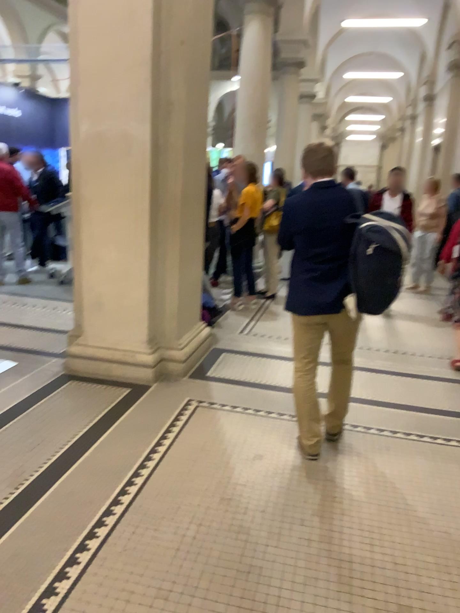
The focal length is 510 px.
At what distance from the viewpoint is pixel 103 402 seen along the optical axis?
3457 mm

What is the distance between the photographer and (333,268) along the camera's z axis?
8.72 feet

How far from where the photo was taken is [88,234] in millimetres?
3768

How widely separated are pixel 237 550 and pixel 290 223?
158cm

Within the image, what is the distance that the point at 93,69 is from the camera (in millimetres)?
3502

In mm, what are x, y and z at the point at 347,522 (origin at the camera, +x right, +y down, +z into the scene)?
(532, 994, 2355)

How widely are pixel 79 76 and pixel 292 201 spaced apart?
1912 millimetres

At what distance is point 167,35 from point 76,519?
3.04m

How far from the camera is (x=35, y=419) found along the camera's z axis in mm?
3164

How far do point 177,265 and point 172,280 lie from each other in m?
0.11

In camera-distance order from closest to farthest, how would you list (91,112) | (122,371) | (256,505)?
(256,505), (91,112), (122,371)

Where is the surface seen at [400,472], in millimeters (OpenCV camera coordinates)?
(923, 912, 2811)

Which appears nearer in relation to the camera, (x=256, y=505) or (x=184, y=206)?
(x=256, y=505)

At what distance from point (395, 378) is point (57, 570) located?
299cm

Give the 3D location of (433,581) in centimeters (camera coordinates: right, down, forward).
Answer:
(80, 109, 203)

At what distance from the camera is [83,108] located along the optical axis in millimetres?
3572

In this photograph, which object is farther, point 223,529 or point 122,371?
point 122,371

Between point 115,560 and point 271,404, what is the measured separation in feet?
5.62

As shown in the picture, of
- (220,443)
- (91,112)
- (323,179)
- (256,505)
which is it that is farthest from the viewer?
(91,112)

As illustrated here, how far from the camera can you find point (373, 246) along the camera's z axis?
2.43 metres

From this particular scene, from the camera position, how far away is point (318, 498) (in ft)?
8.28

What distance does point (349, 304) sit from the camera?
2.63 meters
